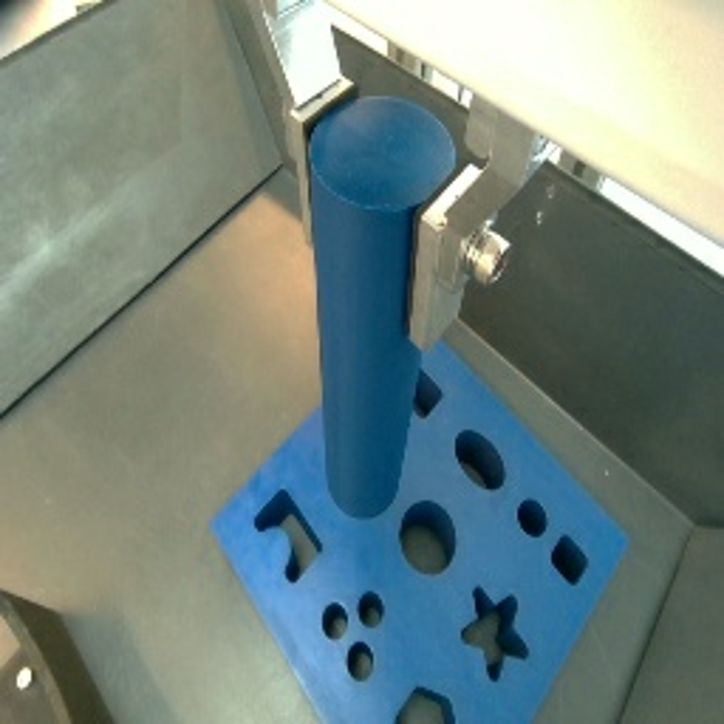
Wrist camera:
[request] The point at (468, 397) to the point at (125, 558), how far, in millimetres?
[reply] 312
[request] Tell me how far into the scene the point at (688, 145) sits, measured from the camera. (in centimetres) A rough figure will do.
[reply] 6
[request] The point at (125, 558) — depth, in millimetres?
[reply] 376
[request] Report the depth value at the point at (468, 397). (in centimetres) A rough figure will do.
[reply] 38
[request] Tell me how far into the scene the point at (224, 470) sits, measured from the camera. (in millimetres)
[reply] 406
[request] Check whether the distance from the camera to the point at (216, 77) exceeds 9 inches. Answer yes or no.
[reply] Yes.
